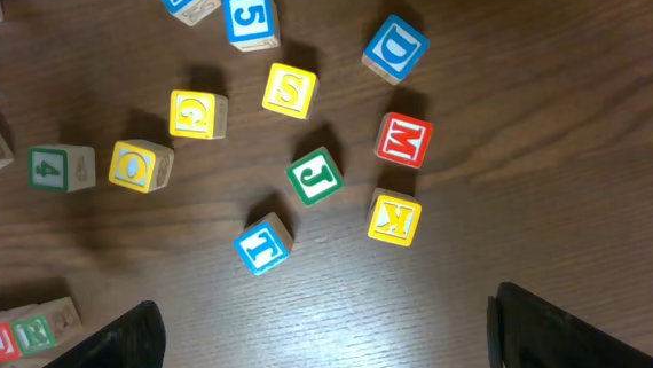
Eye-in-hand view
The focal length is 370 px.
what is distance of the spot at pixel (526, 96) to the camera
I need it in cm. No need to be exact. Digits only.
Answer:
26
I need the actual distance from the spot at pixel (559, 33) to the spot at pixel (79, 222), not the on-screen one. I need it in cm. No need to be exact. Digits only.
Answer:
38
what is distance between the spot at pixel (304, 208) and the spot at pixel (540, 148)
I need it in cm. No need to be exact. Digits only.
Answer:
18
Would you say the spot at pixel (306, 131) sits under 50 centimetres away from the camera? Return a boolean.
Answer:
true
